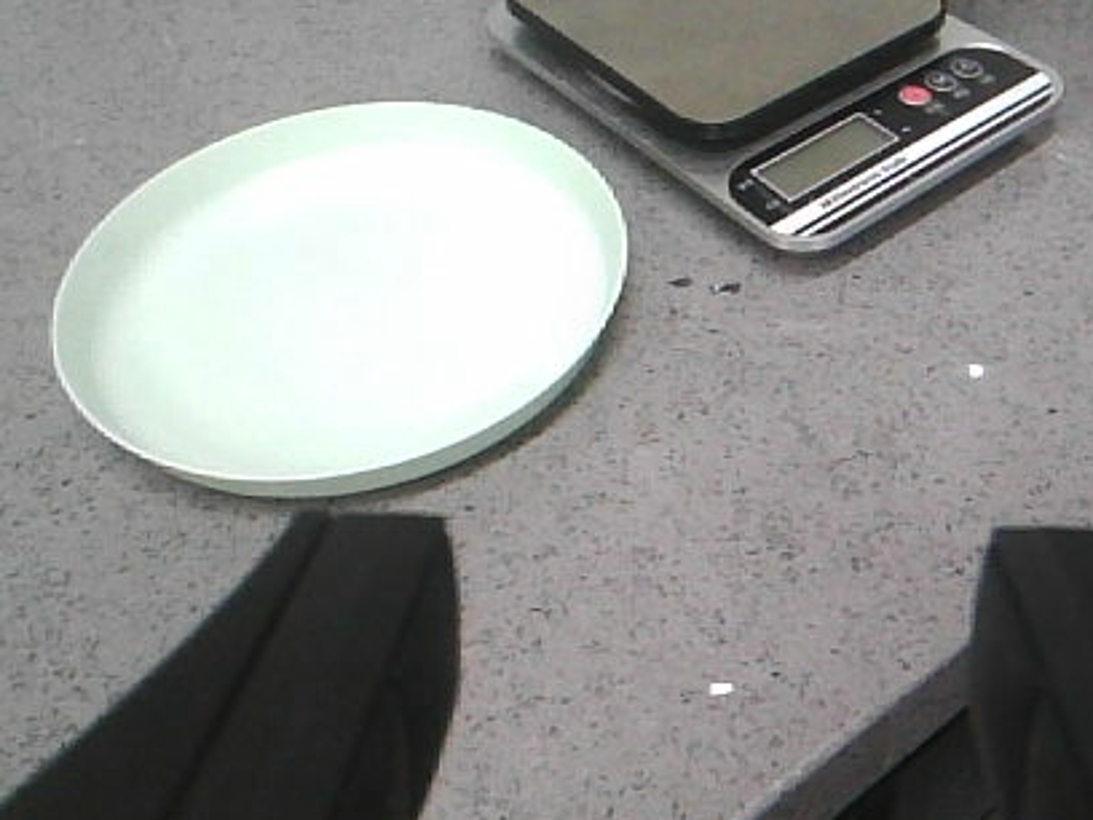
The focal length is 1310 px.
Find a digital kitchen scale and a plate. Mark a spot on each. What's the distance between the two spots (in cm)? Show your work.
Digital kitchen scale: pixel (796, 100), depth ≈ 47.8 cm
Plate: pixel (344, 296), depth ≈ 44.5 cm
Difference in the image plane ≈ 17.1 cm
Depth difference = 47.8 − 44.5 = 3.3 cm
Total distance = √(difference in the image plane² + depth difference²) = √(17.1² + 3.3²) = 17.4 cm
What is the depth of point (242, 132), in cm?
48.8
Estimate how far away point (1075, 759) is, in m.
0.086
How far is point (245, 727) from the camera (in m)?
0.082
